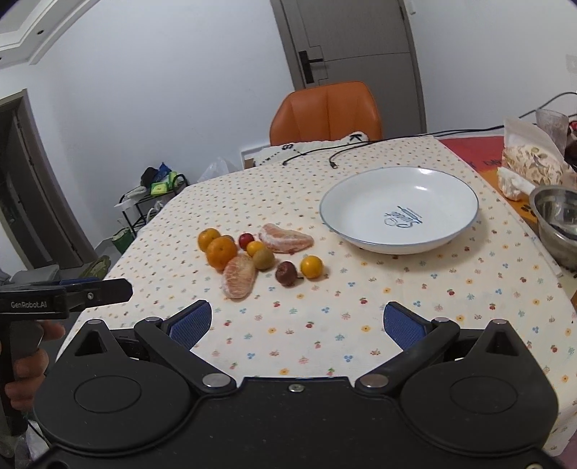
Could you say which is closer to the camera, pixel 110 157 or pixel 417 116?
pixel 417 116

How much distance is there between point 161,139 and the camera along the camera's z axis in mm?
1844

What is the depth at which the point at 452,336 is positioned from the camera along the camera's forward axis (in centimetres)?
7.4

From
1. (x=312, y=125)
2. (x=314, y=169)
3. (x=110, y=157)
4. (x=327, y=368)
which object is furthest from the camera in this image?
(x=110, y=157)

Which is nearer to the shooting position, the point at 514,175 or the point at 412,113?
the point at 514,175

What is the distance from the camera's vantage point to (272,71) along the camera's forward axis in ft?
5.159

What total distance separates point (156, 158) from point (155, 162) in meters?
0.036

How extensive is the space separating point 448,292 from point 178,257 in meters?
0.389

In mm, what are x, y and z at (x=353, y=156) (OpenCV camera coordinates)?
(132, -191, 603)

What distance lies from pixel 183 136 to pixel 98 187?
1.131 meters

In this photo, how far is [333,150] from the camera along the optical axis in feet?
2.215

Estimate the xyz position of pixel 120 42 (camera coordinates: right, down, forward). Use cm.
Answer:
(-139.7, -155.2, 135.4)

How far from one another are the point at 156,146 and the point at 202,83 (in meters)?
0.645

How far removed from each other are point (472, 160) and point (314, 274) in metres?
0.438

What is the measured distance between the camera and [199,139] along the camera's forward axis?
1855 millimetres

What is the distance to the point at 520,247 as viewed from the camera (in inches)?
9.25

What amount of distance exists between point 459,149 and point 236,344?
60.1 cm

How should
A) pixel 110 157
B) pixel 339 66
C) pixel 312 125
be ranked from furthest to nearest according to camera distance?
pixel 110 157 > pixel 339 66 > pixel 312 125

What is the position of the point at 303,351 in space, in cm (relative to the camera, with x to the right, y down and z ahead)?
(0.6, 9.9, 22.2)

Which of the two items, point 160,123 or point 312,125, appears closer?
point 312,125

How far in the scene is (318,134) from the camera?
3.483ft

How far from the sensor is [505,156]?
1.181ft

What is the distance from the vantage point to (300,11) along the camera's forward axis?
130.0cm
